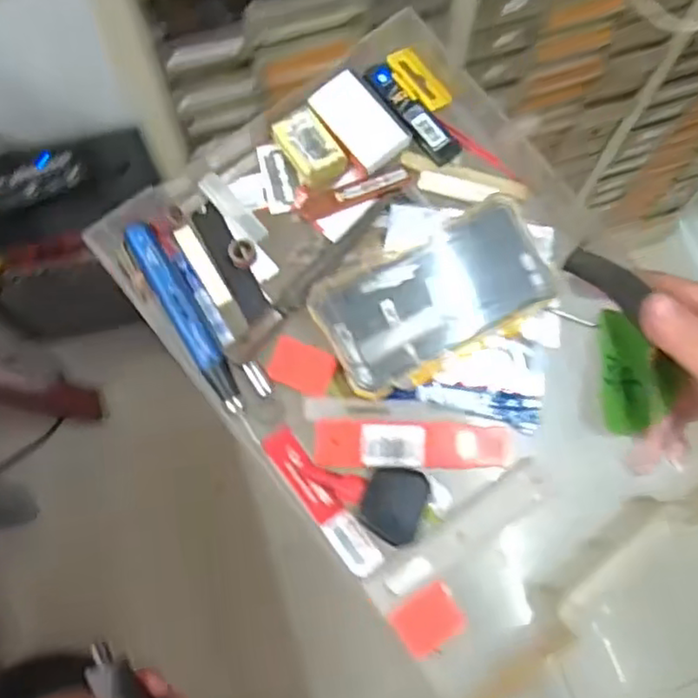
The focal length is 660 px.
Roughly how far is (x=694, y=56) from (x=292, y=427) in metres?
0.59

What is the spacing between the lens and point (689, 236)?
3.815 feet

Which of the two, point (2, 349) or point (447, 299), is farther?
point (2, 349)

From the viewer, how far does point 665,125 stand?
2.594 ft

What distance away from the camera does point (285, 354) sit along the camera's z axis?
0.37 metres

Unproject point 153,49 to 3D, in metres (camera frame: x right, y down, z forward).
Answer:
(-0.135, -0.207, 0.455)

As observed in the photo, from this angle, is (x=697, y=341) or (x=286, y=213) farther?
(x=286, y=213)

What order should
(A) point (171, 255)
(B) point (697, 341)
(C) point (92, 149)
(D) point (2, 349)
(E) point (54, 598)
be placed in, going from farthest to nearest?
(D) point (2, 349)
(E) point (54, 598)
(C) point (92, 149)
(A) point (171, 255)
(B) point (697, 341)

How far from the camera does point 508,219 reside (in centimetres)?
38.4

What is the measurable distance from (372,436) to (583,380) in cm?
13.1

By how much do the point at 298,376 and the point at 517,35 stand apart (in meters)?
0.40

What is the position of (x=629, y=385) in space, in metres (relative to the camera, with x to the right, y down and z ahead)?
(0.163, 0.021, 0.382)

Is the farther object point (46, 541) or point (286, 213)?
point (46, 541)

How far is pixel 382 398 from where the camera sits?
1.201 ft

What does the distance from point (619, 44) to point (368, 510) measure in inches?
21.23

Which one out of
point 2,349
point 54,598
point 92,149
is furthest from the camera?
point 2,349

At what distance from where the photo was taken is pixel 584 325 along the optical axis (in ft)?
1.27

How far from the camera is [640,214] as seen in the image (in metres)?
1.04

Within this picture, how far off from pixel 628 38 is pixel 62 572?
106.0cm

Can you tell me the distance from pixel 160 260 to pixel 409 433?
172 mm

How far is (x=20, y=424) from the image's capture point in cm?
118.3

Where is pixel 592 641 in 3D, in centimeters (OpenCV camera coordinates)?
(36.7, 44.0, 99.1)

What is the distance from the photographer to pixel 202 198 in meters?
0.39
